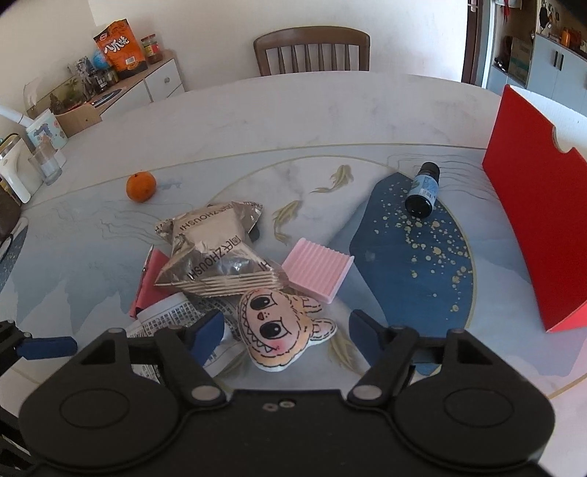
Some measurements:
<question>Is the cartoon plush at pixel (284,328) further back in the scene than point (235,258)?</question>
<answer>no</answer>
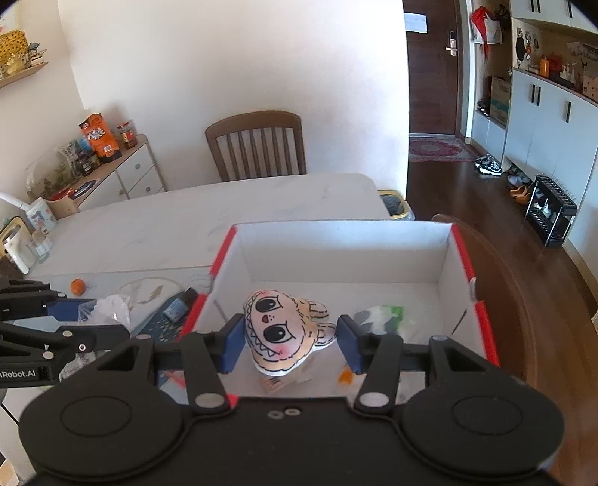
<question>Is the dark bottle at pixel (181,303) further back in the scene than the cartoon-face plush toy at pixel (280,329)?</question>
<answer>yes</answer>
